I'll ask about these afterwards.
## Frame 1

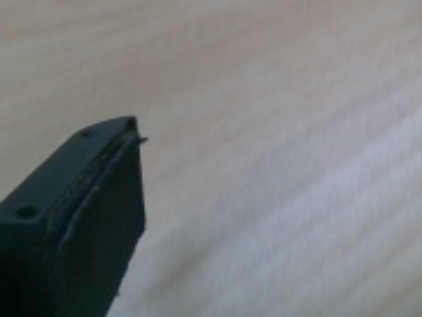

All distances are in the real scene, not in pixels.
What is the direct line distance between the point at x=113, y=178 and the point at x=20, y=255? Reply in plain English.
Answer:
The distance separating the point at x=113, y=178 and the point at x=20, y=255 is roughly 0.8 inches.
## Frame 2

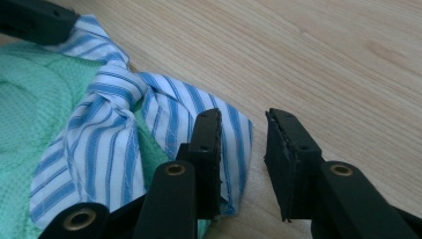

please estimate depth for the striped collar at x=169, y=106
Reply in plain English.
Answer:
From the lens, the striped collar at x=169, y=106 is about 3.9 inches away.
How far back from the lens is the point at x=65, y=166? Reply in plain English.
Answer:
The distance between the lens and the point at x=65, y=166 is 4.4 inches.
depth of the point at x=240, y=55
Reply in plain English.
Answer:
In camera coordinates, the point at x=240, y=55 has a depth of 5.5 inches.
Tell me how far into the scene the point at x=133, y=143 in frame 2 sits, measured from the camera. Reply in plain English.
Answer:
The depth of the point at x=133, y=143 in frame 2 is 3.7 inches.
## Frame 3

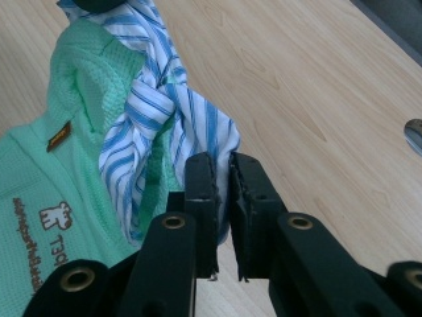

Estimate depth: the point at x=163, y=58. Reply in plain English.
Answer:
The camera sees the point at x=163, y=58 at a depth of 4.2 inches.
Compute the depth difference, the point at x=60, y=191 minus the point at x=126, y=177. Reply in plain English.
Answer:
From the camera, the point at x=60, y=191 is more distant than the point at x=126, y=177 by 4.9 inches.
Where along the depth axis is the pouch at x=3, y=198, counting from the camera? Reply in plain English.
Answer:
From where the picture was taken, the pouch at x=3, y=198 is about 8.2 inches away.
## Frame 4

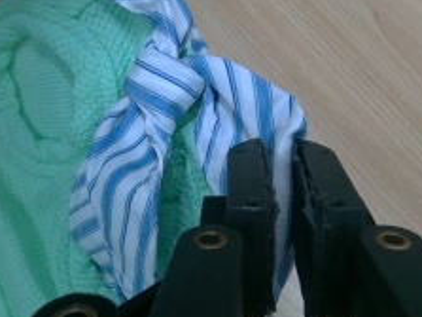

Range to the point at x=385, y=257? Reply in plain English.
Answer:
The distance between the lens and the point at x=385, y=257 is 2.5 inches.
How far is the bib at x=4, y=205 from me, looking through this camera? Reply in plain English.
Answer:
Relative to the camera, the bib at x=4, y=205 sits at a depth of 6.6 inches.
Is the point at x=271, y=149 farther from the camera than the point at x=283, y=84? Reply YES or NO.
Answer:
NO
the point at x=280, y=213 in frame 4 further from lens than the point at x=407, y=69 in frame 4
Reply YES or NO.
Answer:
NO
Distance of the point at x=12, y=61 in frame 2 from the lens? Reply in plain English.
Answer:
The picture puts the point at x=12, y=61 in frame 2 at a depth of 5.3 inches.
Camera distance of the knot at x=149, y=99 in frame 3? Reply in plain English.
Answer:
The estimated depth of the knot at x=149, y=99 in frame 3 from the camera is 3.8 inches.
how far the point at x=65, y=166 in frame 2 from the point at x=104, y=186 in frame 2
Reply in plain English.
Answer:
The distance of the point at x=65, y=166 in frame 2 from the point at x=104, y=186 in frame 2 is about 1.4 inches.
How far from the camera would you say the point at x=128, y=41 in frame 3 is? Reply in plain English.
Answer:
The z-distance from the camera to the point at x=128, y=41 in frame 3 is 4.3 inches.
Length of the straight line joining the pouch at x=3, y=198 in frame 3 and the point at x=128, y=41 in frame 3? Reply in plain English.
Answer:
The vector from the pouch at x=3, y=198 in frame 3 to the point at x=128, y=41 in frame 3 has a length of 7.0 inches.
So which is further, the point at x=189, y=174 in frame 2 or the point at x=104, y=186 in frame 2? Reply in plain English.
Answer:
Between the point at x=189, y=174 in frame 2 and the point at x=104, y=186 in frame 2, the object deeper in the scene is the point at x=104, y=186 in frame 2.
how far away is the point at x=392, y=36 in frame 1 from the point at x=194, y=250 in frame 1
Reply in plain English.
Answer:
Between the point at x=194, y=250 in frame 1 and the point at x=392, y=36 in frame 1, the distance is 3.8 inches.
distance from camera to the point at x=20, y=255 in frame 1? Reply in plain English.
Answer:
The point at x=20, y=255 in frame 1 has a depth from the camera of 2.7 inches.
